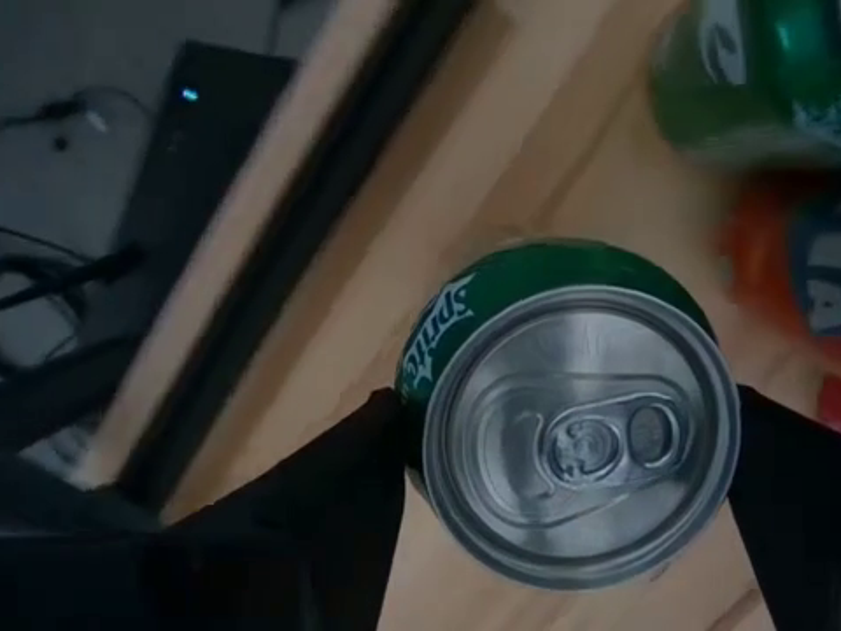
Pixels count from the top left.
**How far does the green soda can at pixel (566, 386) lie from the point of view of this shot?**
9.4 cm

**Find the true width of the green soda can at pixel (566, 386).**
5.2 cm

